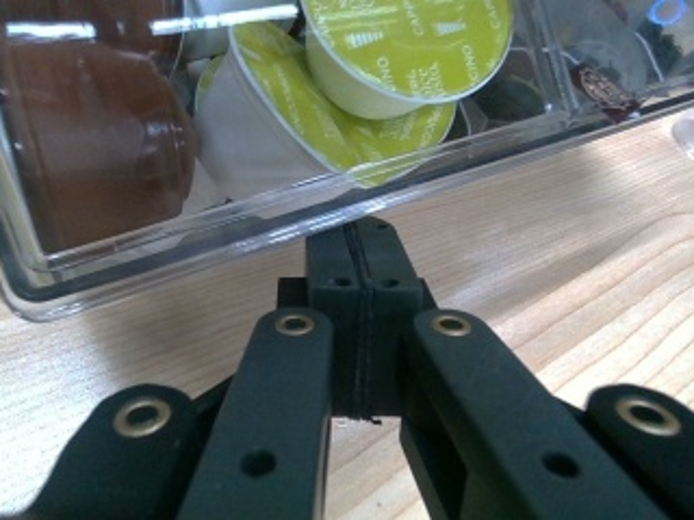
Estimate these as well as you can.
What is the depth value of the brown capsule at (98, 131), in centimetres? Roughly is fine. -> 8
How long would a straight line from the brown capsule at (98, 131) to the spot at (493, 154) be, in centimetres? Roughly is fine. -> 9
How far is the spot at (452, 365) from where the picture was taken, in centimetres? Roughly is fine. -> 7
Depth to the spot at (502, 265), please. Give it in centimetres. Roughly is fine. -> 20
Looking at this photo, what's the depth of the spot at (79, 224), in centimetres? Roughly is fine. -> 8
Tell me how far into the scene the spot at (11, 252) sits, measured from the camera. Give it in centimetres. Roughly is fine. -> 7
